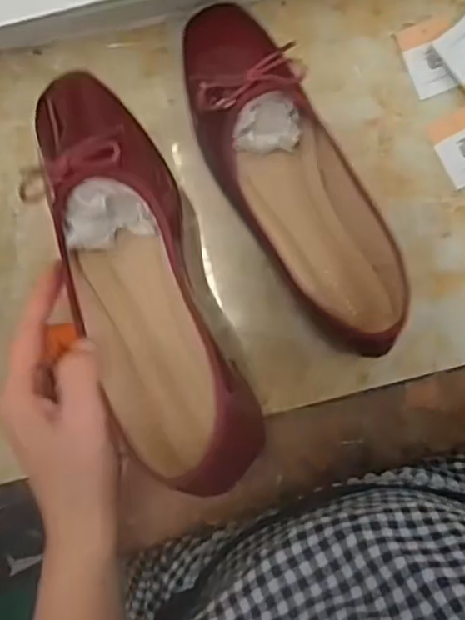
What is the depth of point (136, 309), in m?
0.327
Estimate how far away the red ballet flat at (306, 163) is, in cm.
41.7
